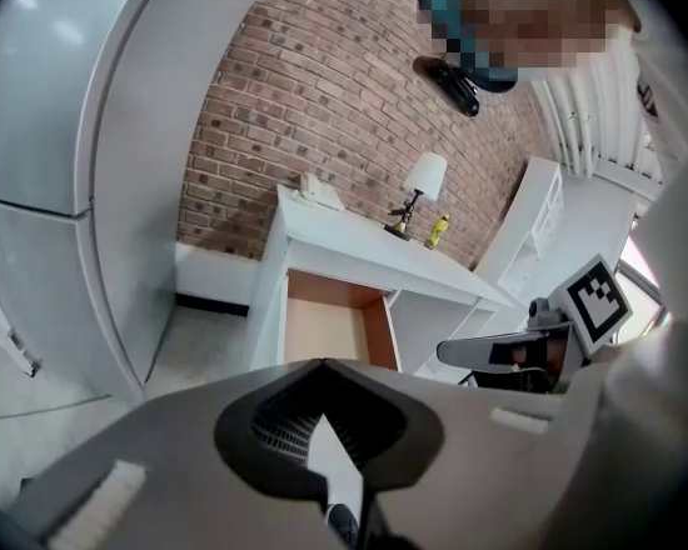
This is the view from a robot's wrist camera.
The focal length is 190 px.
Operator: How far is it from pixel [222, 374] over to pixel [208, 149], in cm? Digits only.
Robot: 96.8
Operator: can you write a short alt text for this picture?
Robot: wide-angle view from a gripper facing a white cabinet with an open compartment, with a lamp on top and a big grey appliance to the left.
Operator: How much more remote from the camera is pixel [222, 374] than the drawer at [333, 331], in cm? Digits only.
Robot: 19.7
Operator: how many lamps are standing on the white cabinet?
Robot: there's one lamp on it.
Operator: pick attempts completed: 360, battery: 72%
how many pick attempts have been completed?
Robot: 360 pick attempts have been completed.
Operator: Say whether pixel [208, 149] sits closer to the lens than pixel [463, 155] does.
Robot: yes
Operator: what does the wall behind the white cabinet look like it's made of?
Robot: it looks like it's made of reddish-brown brick.
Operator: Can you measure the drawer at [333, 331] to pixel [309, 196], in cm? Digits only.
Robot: 45.2
